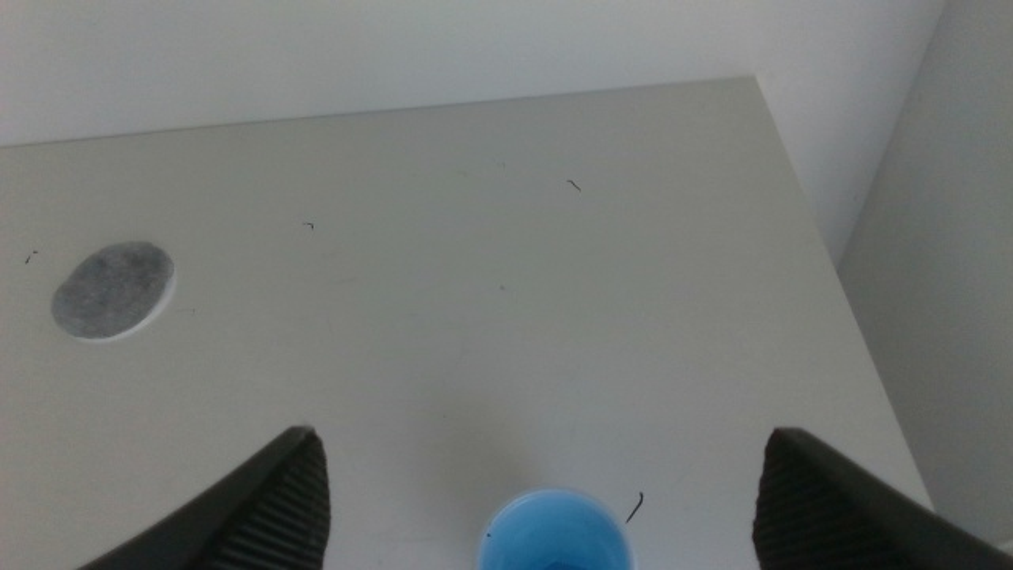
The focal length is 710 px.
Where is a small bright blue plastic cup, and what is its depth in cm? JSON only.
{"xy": [553, 532], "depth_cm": 36.3}
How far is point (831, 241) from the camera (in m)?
0.80
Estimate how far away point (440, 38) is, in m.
0.57
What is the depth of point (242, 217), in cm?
57.1
